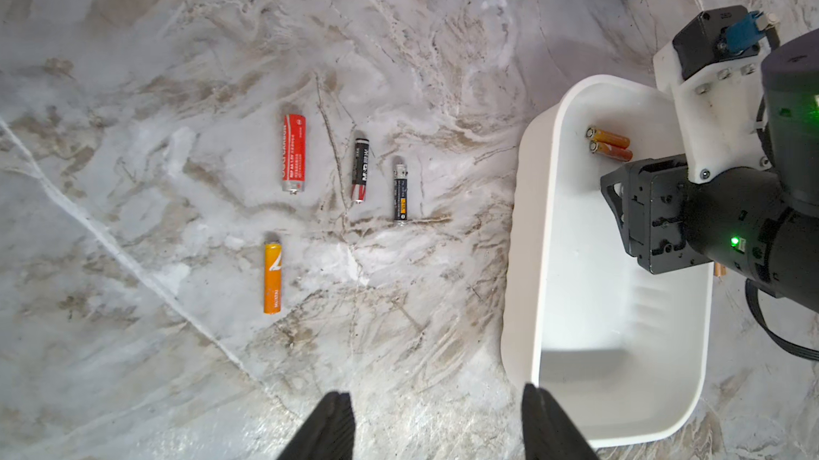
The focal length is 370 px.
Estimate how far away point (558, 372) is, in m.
0.318
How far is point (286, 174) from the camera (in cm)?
23.9
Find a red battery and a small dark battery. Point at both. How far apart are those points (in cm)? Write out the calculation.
Red battery: at (291, 121), depth ≈ 24.0 cm
Small dark battery: at (360, 171), depth ≈ 25.8 cm
Difference across the image ≈ 5.0 cm
Depth difference = 25.8 - 24.0 = 1.8 cm
Total distance = sqrt(difference across the image^2 + depth difference^2) = sqrt(5.0^2 + 1.8^2) = 5.3 cm
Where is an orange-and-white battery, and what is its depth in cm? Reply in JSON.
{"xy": [273, 250], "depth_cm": 23.8}
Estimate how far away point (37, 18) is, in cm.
20.6
